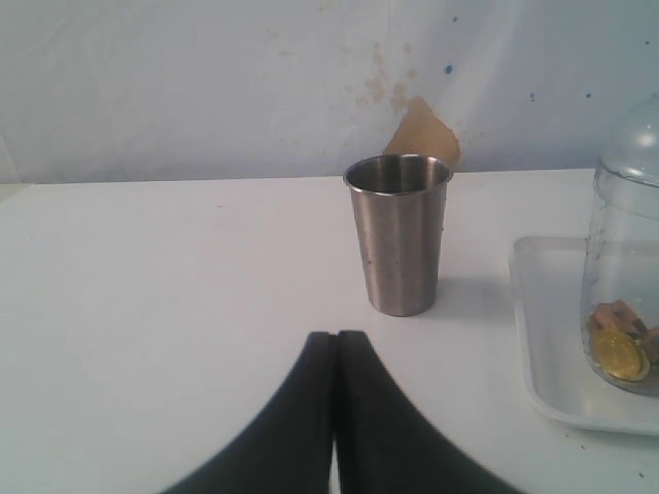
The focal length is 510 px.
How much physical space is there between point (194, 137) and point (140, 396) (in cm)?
48.5

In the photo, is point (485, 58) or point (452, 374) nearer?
point (452, 374)

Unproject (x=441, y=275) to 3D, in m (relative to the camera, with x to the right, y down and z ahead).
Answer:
(0.108, 0.049, 0.482)

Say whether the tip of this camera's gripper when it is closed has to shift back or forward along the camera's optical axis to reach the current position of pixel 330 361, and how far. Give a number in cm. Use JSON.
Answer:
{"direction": "back", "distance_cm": 2.1}

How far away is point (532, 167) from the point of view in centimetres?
73.2

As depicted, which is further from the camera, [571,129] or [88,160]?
[88,160]

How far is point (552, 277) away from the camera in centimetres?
45.8

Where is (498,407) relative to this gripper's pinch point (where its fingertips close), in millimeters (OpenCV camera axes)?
(112, 89, 219)

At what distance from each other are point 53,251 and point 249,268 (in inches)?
9.80

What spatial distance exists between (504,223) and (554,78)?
0.791 ft

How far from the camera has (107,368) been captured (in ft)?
1.335

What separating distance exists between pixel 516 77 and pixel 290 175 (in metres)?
0.348

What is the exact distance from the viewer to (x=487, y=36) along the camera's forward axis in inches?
25.86

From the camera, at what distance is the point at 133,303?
48.6 centimetres

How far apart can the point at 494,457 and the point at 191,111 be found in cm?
62.8

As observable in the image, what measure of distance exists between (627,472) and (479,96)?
0.515 meters

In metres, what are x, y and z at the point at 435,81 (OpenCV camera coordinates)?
(0.146, -0.194, 0.692)

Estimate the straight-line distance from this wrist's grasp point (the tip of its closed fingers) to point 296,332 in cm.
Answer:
31.1

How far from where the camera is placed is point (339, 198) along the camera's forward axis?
26.06 inches

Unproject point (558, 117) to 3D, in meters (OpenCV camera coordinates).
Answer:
(0.313, -0.144, 0.693)

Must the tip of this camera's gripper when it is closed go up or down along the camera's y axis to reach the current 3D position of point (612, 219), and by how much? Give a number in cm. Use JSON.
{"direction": "up", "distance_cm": 3.4}

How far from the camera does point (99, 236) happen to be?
0.620 metres

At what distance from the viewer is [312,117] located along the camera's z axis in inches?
29.05

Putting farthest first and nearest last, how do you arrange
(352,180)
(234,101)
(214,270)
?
(234,101)
(214,270)
(352,180)

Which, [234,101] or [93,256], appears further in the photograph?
[234,101]

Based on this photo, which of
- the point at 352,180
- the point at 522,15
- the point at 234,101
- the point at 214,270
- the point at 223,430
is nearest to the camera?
the point at 223,430

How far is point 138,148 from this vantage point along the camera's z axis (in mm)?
803
